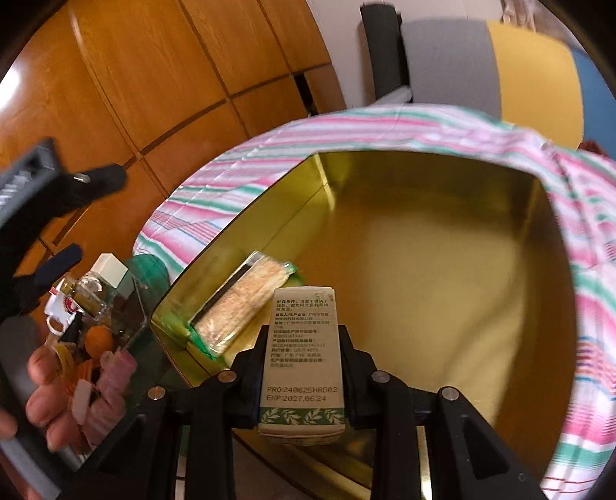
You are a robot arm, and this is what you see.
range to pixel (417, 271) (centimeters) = 17.8
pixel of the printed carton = (302, 358)
